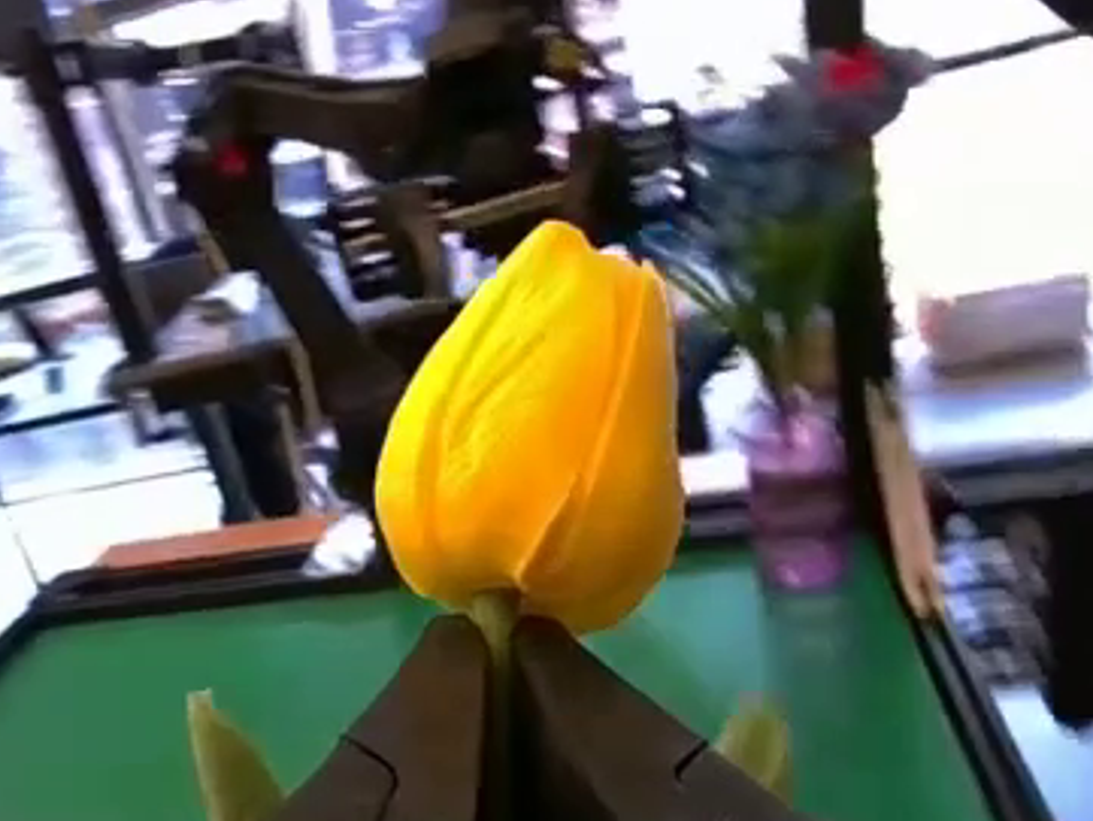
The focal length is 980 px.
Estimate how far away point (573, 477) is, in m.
0.104
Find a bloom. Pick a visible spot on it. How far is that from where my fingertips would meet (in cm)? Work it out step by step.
Where the fingertips would meet: pixel (498, 664), depth ≈ 11.0 cm
Bloom: pixel (531, 480), depth ≈ 10.4 cm
Ahead = object depth - fingertip depth = 10.4 - 11.0 = -0.6 cm
Right of the fingertips ≈ 0.3 cm
Down from the fingertips ≈ -2.0 cm
Distance = sqrt(ahead^2 + right^2 + down^2) = sqrt((-0.6)^2 + 0.3^2 + (-2.0)^2) = 2.1 cm
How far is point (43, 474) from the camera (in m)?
3.312
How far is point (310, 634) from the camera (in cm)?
78.8
